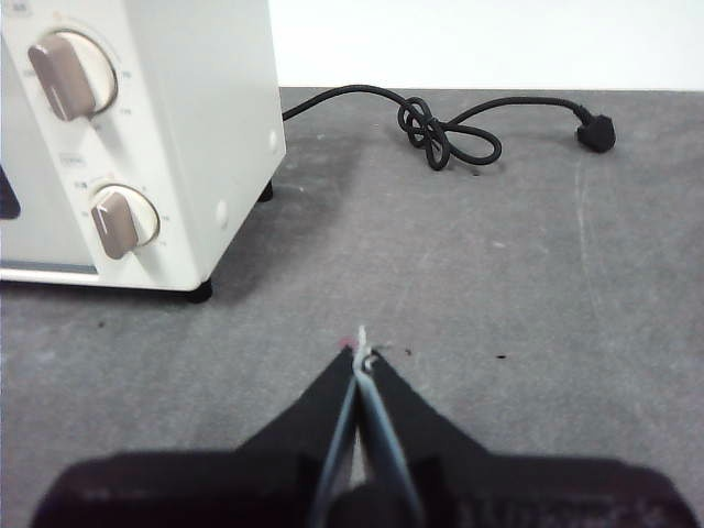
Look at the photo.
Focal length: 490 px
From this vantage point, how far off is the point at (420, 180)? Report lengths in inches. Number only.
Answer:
18.9
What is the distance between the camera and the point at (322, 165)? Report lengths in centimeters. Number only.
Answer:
51.2
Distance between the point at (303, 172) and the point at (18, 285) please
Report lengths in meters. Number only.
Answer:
0.259
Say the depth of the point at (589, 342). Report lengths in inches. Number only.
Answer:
11.7
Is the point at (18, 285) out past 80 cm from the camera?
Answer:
Nope.
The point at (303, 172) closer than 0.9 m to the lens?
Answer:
Yep.
